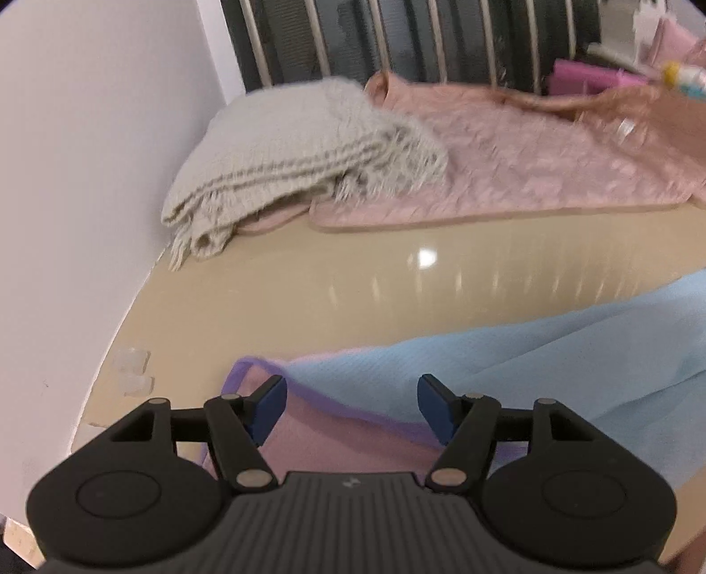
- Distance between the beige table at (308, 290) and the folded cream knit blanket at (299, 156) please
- about 16.2 cm
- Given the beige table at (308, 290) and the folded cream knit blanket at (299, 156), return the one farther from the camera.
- the folded cream knit blanket
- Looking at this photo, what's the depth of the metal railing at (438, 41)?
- about 59.6 cm
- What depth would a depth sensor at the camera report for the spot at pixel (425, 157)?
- about 35.5 cm
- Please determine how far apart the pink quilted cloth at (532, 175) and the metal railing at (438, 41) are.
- about 50.3 cm
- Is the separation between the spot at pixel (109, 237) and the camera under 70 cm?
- yes
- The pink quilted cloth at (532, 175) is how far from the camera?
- about 34.3 cm
